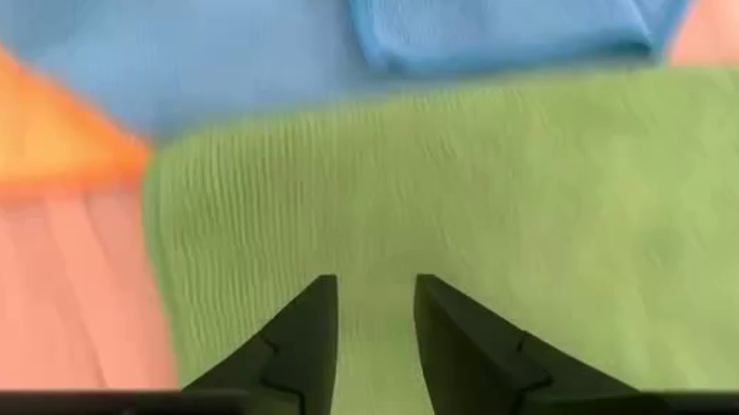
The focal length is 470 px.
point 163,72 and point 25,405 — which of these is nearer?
point 25,405

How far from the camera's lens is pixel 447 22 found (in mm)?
145

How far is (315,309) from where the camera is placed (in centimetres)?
8.4

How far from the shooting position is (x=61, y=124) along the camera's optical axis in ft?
0.471

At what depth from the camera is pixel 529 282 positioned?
149 millimetres

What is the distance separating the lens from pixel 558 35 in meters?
0.146

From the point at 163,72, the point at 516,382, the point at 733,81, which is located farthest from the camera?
the point at 733,81

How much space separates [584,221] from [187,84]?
12.8cm

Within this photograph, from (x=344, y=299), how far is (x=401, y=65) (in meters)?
0.074

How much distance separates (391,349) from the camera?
14.7 centimetres

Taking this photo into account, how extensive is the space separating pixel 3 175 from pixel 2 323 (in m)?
0.050

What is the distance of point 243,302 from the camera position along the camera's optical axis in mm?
141

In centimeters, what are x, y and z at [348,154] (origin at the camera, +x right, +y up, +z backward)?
(-0.6, 1.6, -14.1)

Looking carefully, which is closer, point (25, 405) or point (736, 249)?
point (25, 405)

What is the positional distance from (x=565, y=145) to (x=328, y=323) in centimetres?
10.3

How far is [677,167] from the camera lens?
0.506 ft

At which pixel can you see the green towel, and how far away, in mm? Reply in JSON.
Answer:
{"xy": [529, 196], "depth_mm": 147}

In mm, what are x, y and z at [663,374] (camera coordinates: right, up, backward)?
(94, -54, -155)
